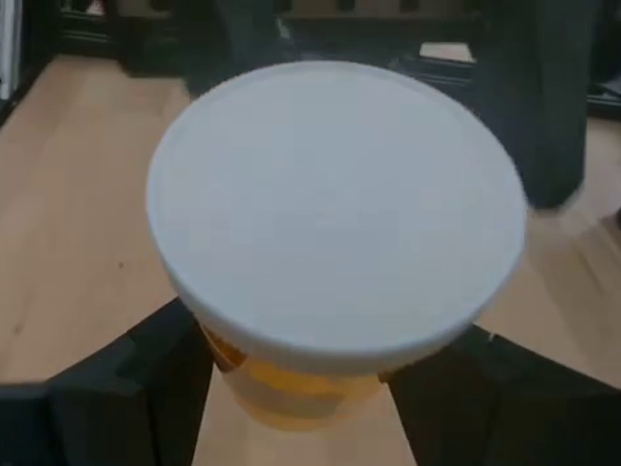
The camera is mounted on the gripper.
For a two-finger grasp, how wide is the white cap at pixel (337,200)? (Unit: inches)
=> 1.9
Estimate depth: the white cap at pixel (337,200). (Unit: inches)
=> 2.2
